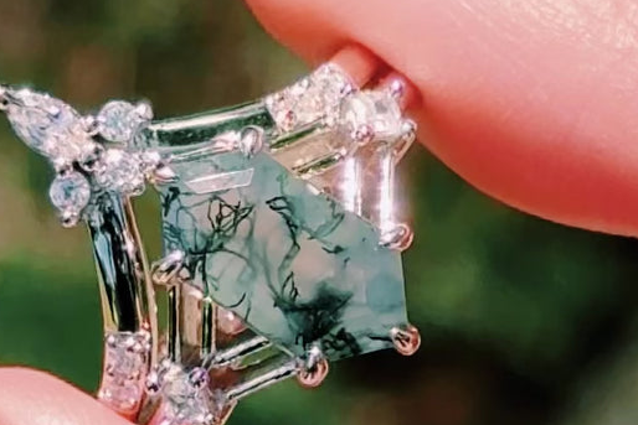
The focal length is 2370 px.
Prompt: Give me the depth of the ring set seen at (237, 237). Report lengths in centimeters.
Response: 10.1 centimeters

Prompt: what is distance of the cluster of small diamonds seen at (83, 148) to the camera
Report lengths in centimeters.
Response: 10.1 centimeters

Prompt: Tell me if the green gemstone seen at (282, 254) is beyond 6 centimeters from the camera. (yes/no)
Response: yes

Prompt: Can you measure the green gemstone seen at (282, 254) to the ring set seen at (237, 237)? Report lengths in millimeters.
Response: 2 millimeters

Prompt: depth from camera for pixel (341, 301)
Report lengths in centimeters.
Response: 10.1 centimeters

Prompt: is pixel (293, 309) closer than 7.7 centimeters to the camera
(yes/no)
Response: no

